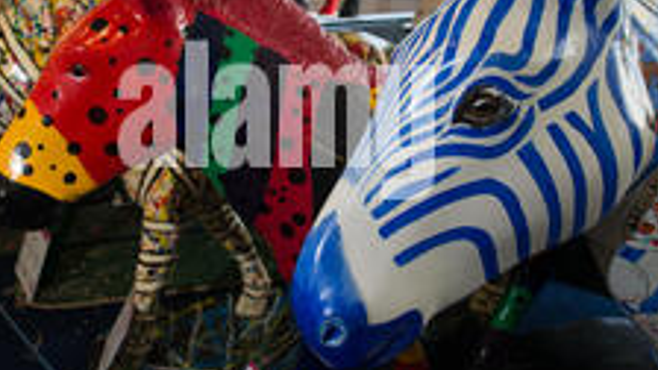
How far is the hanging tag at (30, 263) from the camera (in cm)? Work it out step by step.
Opposite edges: (39, 229), (21, 303)
Real size: about 20.2 cm
Size in the image = sqrt((39 - 21)^2 + (303 - 229)^2) = 76 px
Focal length: about 630 px
Distance from the camera = focal length * real size / size in the image = 630 * 20.2 / 76 = 167.4 cm
